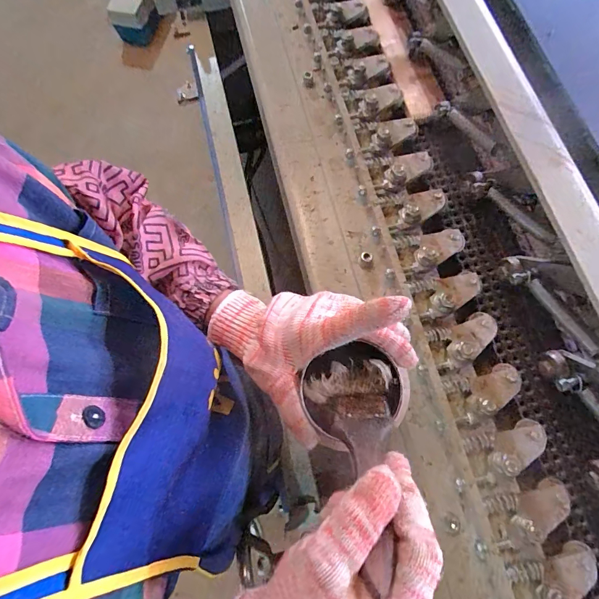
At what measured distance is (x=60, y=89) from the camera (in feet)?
5.53

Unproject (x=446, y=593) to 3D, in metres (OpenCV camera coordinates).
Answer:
(0.145, 0.290, 0.368)

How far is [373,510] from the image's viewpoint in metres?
0.20

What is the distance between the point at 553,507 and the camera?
1.215ft

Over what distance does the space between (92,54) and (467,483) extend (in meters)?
2.04

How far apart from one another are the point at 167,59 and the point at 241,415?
158.6 cm

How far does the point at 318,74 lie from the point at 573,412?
54.1 centimetres

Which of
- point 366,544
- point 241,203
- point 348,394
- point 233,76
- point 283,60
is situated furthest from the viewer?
point 233,76

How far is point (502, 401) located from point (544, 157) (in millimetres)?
248

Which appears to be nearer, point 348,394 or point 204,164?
point 348,394

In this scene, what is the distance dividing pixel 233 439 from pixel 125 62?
5.869ft

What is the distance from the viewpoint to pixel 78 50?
161.0 centimetres

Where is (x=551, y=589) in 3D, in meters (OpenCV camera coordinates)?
(0.236, 0.272, 0.351)

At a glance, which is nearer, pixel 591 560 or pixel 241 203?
pixel 591 560

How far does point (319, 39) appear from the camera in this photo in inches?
21.30

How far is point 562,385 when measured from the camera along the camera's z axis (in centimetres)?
38.4

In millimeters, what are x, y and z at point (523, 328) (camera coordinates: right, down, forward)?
(275, 36, 458)

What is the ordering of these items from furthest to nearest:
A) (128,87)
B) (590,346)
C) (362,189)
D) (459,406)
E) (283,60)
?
(128,87) → (283,60) → (362,189) → (459,406) → (590,346)

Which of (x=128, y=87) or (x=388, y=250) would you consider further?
(x=128, y=87)

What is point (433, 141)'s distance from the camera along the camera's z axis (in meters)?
0.55

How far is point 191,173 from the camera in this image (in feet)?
5.45

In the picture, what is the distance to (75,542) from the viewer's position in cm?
18.6

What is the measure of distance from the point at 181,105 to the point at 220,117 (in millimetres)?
898
